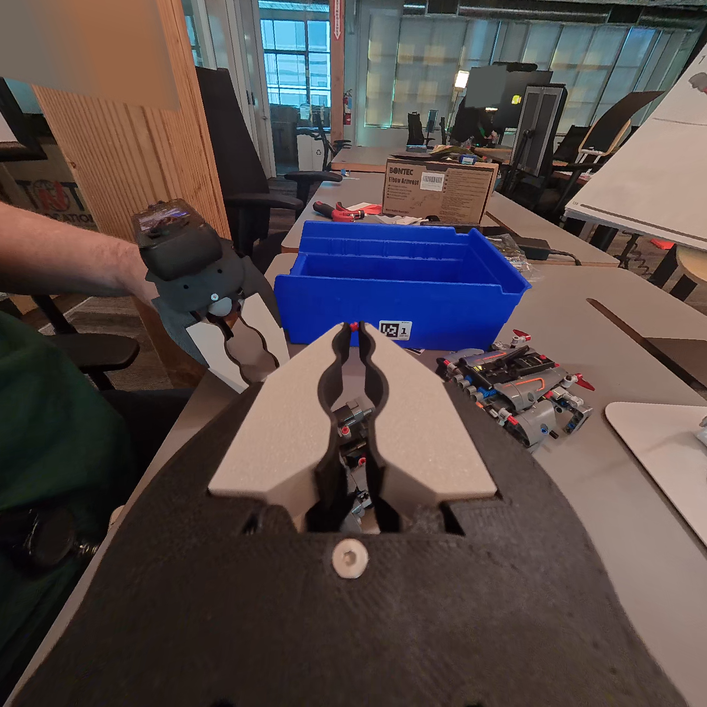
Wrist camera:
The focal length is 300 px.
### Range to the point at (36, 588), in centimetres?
17.1cm

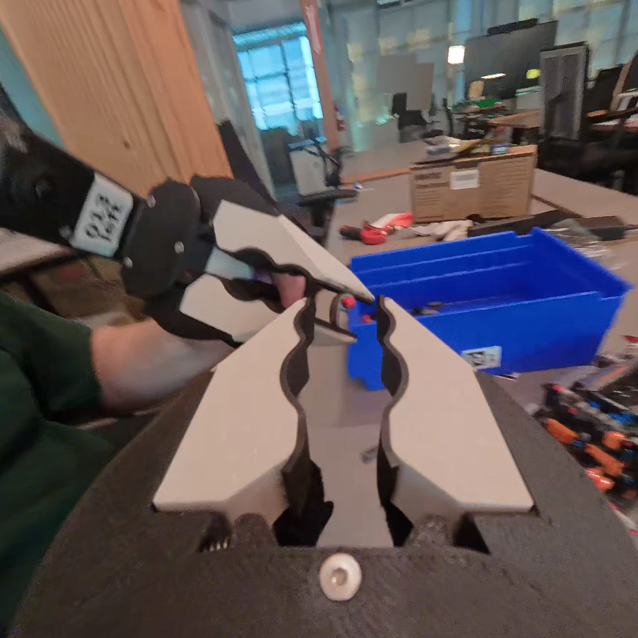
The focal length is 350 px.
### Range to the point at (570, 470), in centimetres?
6.4cm

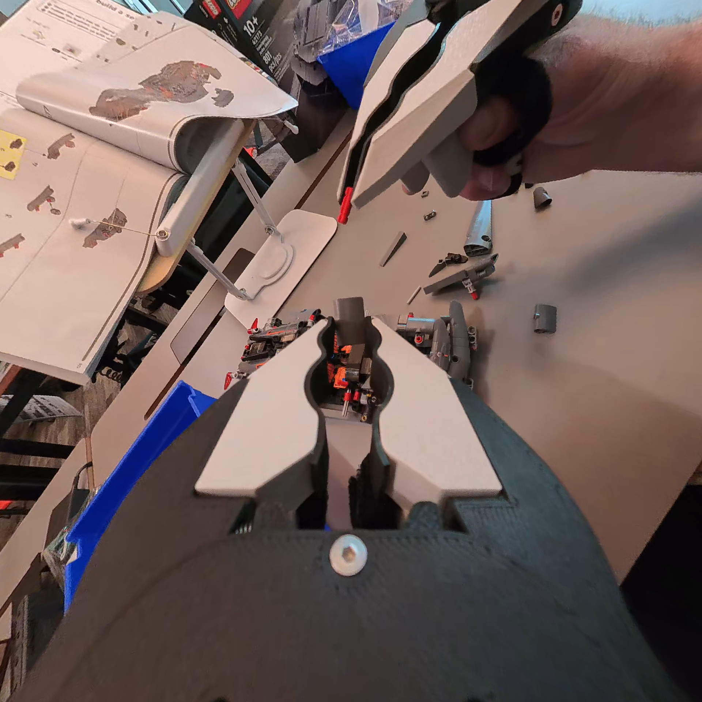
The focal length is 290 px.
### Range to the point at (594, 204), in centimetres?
26.6cm

